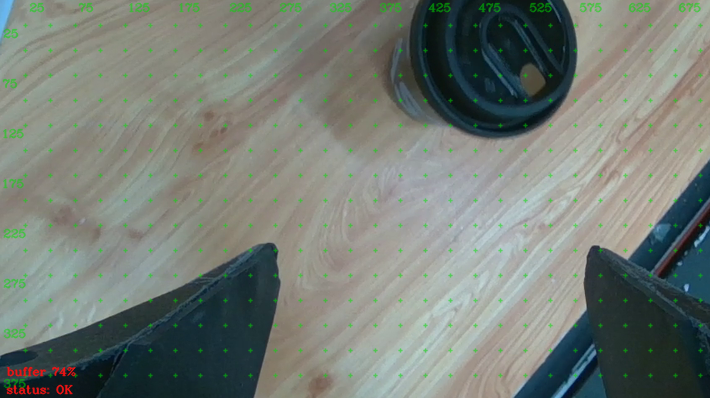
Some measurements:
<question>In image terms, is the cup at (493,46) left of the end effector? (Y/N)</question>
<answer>N</answer>
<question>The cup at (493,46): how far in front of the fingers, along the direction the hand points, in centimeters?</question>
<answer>Close to 13.7 centimetres.</answer>
